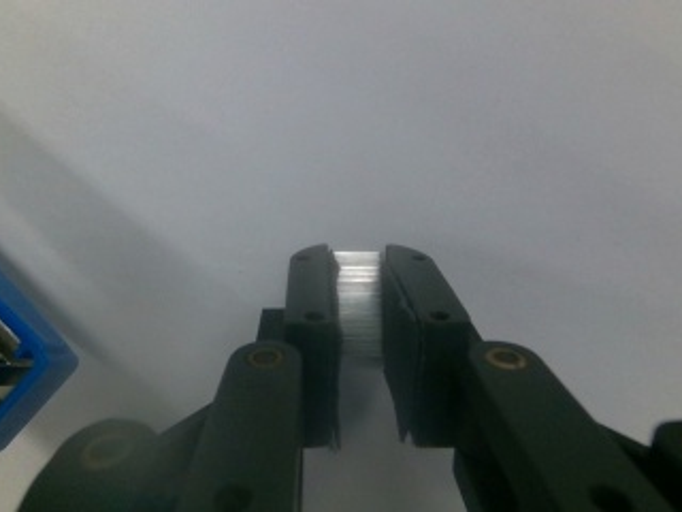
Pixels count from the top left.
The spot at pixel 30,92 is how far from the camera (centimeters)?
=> Depth: 12.5 centimeters.
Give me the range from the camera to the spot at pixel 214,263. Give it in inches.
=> 4.5 inches or so.
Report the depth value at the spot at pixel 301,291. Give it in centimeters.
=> The spot at pixel 301,291 sits about 7.9 centimeters away.
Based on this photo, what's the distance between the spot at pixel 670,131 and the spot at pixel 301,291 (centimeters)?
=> Roughly 10.8 centimeters.
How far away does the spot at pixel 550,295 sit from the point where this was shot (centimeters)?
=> Roughly 11.4 centimeters.
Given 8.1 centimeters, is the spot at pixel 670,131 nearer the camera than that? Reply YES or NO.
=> NO
